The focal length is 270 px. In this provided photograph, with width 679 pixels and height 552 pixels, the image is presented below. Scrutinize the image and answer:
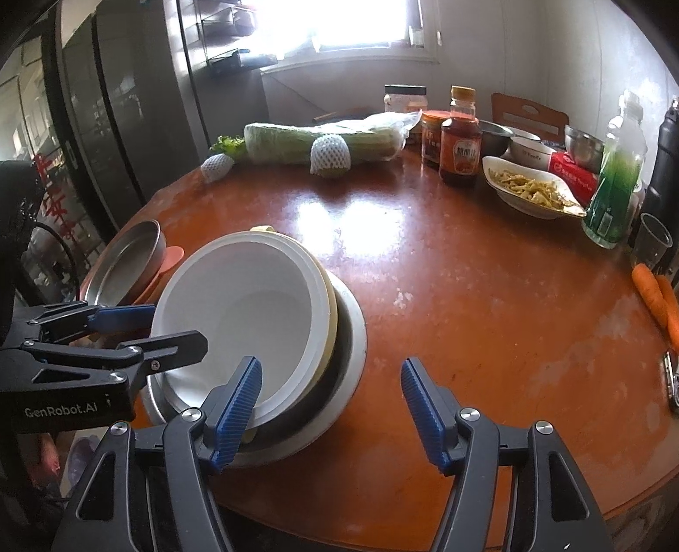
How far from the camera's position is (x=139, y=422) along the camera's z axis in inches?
5.51

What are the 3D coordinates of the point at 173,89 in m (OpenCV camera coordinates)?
(-0.581, -0.677, 0.642)

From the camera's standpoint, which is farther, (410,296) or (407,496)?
(410,296)

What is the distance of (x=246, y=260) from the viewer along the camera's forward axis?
0.508 ft

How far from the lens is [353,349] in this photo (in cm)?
11.9

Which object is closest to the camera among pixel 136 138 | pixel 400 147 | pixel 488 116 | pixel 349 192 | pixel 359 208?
pixel 359 208

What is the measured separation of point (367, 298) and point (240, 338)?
0.347 feet

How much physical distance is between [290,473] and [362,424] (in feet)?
0.174

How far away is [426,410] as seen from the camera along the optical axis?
0.263 ft

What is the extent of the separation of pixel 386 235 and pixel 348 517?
0.827 feet

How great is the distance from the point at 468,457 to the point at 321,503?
10.5cm

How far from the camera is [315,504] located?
108 mm

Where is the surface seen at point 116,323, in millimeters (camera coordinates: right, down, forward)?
(-157, 31, 138)

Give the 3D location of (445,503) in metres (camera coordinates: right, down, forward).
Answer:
(0.060, 0.125, 0.100)

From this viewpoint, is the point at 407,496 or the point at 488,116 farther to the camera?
the point at 488,116

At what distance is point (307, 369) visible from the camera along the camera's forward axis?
4.13 inches

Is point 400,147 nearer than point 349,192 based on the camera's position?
No

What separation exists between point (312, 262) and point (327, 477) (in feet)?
0.396

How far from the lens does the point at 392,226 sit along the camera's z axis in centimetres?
29.0

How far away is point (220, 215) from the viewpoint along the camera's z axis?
35.7cm

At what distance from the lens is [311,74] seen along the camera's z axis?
110.2 centimetres

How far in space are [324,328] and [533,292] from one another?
207 millimetres

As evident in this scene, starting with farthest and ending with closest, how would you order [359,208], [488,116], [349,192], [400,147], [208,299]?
[488,116] > [400,147] > [349,192] > [359,208] > [208,299]
